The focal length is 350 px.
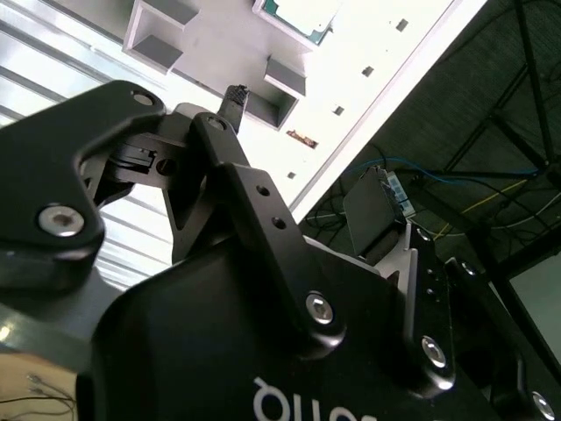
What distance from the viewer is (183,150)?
0.338ft

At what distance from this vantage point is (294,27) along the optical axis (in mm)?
245

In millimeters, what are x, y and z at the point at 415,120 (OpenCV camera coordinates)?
(454, -295, 1153)

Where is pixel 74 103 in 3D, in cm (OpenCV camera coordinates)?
(-5.0, -2.6, 8.4)

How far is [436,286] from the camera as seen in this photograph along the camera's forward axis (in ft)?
0.328

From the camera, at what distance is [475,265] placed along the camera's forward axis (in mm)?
1546

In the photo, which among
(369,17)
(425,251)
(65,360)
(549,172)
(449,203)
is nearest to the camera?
(65,360)

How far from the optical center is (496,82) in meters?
1.059

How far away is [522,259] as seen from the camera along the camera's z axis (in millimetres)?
1089

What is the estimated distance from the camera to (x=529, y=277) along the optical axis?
1.120 metres

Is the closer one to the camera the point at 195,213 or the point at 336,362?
the point at 336,362

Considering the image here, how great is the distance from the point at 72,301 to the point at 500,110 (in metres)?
1.317

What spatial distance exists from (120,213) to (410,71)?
32.8cm

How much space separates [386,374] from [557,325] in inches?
54.20

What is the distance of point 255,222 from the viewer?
8.1 cm

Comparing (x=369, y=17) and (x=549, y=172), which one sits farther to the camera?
(x=549, y=172)

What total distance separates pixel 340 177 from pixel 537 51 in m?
0.697

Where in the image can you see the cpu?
(297,13)
